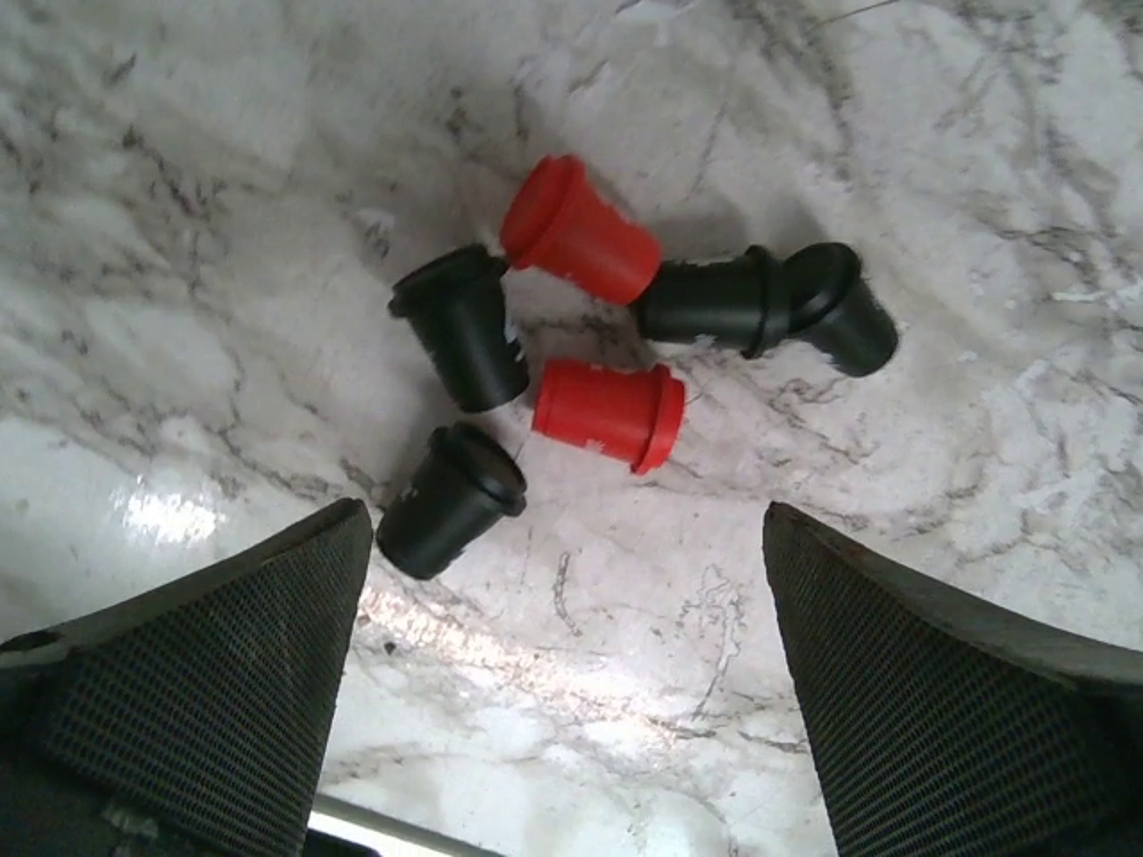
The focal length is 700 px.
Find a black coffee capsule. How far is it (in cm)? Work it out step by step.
Pixel: (467, 482)
Endpoints: (390, 559), (501, 448)
Span in pixels = sqrt((501 - 390)^2 + (559 - 448)^2) = 157 px
Physical span: about 4.7 cm
Distance = focal length * physical span / span in pixels = 700 * 4.7 / 157 = 21.0 cm
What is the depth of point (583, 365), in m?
0.21
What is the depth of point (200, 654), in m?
0.08
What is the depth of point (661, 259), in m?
0.21
